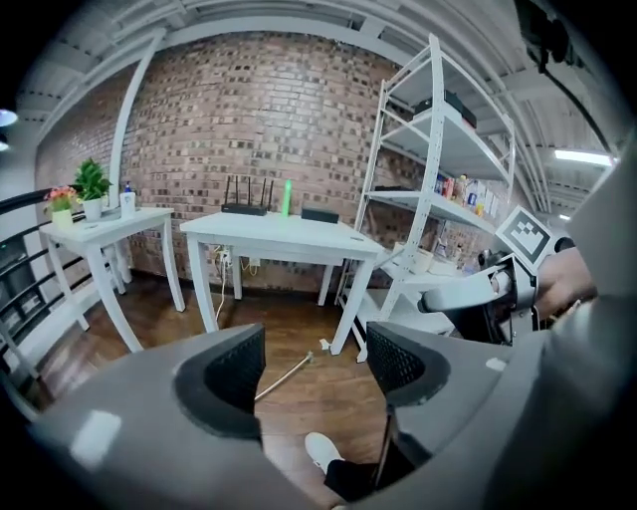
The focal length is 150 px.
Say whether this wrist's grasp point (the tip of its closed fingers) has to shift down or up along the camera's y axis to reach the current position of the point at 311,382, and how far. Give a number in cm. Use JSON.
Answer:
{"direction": "down", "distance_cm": 65.3}

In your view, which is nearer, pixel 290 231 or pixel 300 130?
pixel 290 231

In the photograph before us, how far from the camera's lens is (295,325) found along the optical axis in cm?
106.7

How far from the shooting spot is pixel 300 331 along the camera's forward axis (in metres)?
1.021

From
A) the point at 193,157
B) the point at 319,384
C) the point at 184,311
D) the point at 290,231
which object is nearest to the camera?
the point at 290,231

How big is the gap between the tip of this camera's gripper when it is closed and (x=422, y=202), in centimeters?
63.6

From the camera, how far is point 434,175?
47.7 cm

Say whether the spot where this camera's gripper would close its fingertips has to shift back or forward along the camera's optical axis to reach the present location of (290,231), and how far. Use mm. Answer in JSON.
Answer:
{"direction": "forward", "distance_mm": 485}

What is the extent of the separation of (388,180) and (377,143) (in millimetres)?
302

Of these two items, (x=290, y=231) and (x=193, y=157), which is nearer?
(x=290, y=231)

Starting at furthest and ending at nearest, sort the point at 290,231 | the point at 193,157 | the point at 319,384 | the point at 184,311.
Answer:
the point at 184,311, the point at 193,157, the point at 319,384, the point at 290,231

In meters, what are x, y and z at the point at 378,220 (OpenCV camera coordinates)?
(0.509, -0.274, 1.189)

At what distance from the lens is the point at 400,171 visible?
41.79 inches

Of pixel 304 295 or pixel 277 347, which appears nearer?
pixel 277 347

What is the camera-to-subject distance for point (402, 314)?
1.064 metres

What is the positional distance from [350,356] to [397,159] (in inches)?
59.50

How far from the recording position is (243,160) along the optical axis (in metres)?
0.886

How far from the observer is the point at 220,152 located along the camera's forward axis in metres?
0.834

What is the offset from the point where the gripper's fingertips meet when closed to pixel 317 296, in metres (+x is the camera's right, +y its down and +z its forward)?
(-0.013, 0.344, 1.248)

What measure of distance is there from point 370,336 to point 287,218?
0.845 metres

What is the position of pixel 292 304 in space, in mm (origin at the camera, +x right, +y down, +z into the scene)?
(-226, 452, 1286)

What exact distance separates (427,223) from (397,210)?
41.8 cm

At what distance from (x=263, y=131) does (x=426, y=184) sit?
1041 mm

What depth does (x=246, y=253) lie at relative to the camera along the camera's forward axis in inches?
23.99

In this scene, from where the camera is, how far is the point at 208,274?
3.720ft

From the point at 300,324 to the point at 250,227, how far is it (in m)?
0.846

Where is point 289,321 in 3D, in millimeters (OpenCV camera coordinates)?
(-220, 525, 1094)
